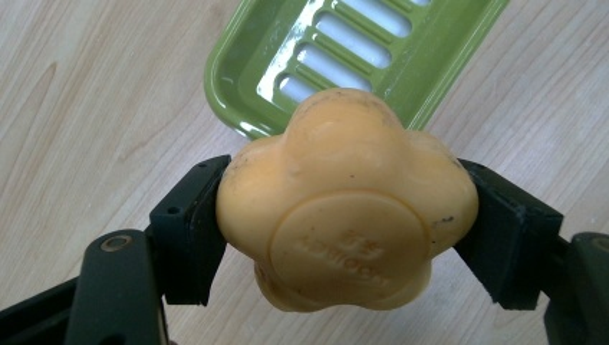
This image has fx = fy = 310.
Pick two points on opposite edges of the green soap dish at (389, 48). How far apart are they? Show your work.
Actual size ≈ 10.3 cm
Edges: (206, 69), (460, 69)
Apparent size = 460 - 206 = 254 px
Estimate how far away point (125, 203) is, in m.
0.17
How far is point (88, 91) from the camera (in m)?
0.16
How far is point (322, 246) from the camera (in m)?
0.06
